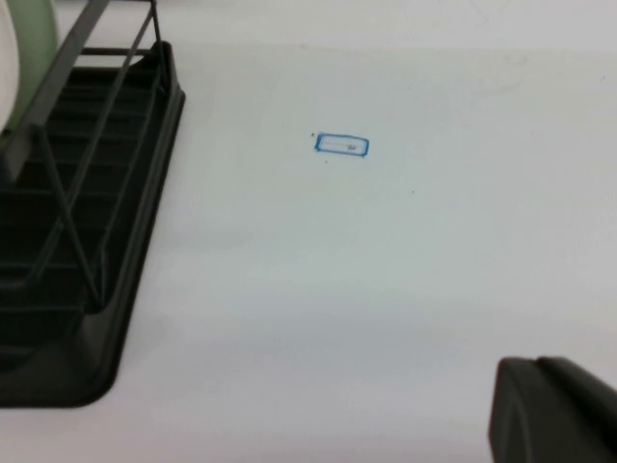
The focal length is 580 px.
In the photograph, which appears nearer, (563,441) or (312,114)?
(563,441)

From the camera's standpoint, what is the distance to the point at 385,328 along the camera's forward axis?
290 millimetres

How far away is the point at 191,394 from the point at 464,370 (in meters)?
0.127

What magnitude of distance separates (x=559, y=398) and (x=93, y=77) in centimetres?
39.0

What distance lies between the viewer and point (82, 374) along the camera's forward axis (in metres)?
0.237

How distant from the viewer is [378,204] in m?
0.357

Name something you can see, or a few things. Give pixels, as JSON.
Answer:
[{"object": "rack", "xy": [86, 242]}]

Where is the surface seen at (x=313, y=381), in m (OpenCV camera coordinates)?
(0.006, 0.065, 0.264)

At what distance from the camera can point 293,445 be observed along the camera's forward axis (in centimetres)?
24.2

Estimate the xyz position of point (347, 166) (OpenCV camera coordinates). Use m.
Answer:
(0.031, -0.048, 0.385)

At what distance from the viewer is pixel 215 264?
314 millimetres

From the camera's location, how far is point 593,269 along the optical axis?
1.077ft

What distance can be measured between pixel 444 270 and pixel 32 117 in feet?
0.719

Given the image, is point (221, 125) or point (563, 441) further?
point (221, 125)

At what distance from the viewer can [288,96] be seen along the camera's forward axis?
441 millimetres

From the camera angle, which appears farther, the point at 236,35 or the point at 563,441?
the point at 236,35

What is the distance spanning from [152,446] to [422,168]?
0.242m

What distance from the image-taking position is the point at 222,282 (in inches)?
12.01
